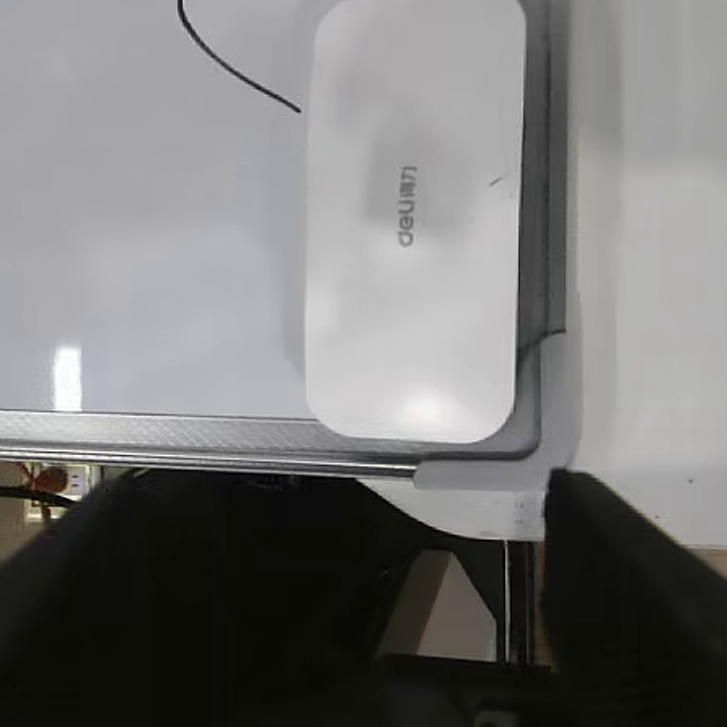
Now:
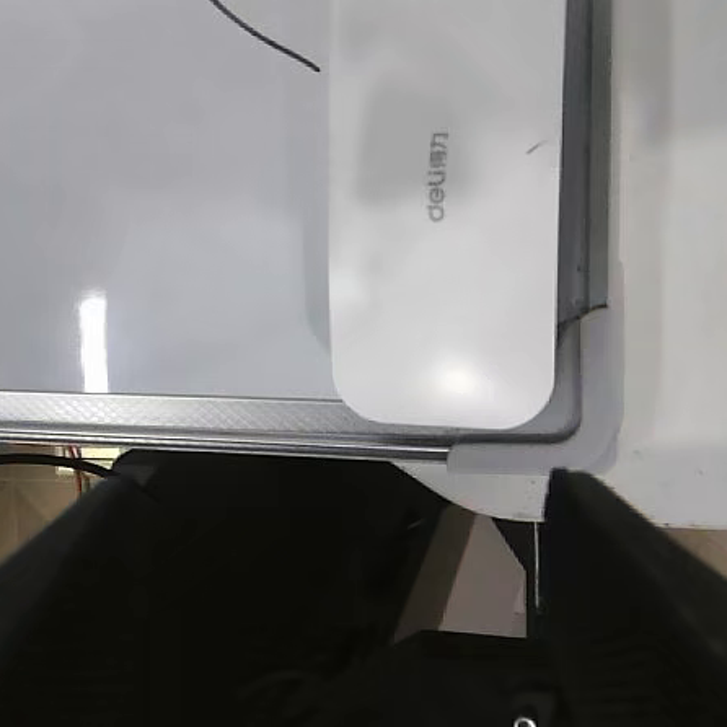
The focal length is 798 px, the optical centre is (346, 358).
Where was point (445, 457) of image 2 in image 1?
[412, 474]
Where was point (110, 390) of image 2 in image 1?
[84, 409]
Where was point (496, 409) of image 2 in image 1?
[460, 426]
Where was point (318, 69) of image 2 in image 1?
[298, 110]
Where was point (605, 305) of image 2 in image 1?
[563, 330]
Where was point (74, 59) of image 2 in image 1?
[63, 92]
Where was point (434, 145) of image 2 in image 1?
[404, 177]
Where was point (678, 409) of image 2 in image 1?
[632, 431]
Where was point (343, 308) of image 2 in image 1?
[316, 328]
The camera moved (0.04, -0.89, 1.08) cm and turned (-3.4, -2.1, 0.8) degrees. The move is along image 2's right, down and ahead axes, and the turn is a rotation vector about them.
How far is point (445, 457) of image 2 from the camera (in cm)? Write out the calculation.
Match in image 1: (412, 474)
Lens distortion: small
With the camera's turn undone = (412, 474) rotated by (3.4, 2.1, -0.8) degrees = (442, 425)
Shift in y = 425 - 457 = -32 px
Pixels from centre = 425 - 358 = 67 px
Depth = (focal length × move down - pixels from centre × move ahead) / shift = (798 × (-0.89) - 67 × 1.08) / (-32) = (-710.22 - 72.36) / (-32) = -782.58 / (-32) = 24.5 cm
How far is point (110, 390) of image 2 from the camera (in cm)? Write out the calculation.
Match in image 1: (84, 409)
Lens distortion: small
With the camera's turn undone = (84, 409) rotated by (3.4, 2.1, -0.8) degrees = (117, 365)
Shift in y = 365 - 390 = -25 px
Pixels from centre = 365 - 358 = 7 px
Depth = (focal length × move down - pixels from centre × move ahead) / shift = (798 × (-0.89) - 7 × 1.08) / (-25) = (-710.22 - 7.56) / (-25) = -717.78 / (-25) = 28.7 cm
